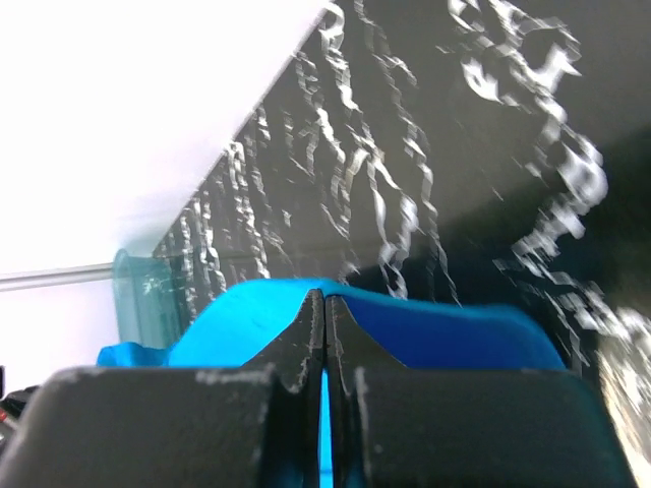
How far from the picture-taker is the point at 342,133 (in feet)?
1.03

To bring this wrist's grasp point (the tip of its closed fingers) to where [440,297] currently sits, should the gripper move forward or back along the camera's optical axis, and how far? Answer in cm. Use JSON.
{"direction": "forward", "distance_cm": 10.0}

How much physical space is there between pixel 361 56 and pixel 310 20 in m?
0.08

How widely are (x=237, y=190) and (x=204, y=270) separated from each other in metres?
0.18

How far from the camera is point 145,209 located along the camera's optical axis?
634 mm

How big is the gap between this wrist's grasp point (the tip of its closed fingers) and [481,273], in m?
0.12

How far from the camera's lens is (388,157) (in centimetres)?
27.5

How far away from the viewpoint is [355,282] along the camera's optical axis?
12.45 inches

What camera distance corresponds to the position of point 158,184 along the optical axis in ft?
1.83

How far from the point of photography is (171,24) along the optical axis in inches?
11.72

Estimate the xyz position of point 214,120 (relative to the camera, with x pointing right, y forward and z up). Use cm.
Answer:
(-12.8, 43.9, 14.2)

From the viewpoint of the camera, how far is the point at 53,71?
310 millimetres

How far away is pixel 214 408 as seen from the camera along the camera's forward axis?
3.2 cm

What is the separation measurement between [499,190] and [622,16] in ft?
0.28

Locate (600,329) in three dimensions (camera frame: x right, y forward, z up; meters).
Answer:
(0.122, 0.178, -0.037)

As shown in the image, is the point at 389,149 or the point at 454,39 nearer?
the point at 454,39

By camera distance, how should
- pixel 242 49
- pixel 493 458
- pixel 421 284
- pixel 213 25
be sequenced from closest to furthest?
1. pixel 493 458
2. pixel 421 284
3. pixel 213 25
4. pixel 242 49

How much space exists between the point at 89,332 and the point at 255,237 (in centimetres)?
59.5

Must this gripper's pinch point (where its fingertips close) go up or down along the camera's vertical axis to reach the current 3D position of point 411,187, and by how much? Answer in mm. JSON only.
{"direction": "up", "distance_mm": 59}

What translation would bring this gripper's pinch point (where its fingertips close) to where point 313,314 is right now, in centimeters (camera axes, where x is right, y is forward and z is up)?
(-0.3, -3.3, 0.0)

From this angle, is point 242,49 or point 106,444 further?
point 242,49

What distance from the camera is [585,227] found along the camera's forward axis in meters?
0.18

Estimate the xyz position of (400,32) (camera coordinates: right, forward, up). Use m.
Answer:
(0.046, 0.257, 0.141)

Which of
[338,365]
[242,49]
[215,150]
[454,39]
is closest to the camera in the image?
[338,365]

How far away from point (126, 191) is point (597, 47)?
55.0cm

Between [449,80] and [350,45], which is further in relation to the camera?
[350,45]

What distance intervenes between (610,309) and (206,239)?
1.689 ft
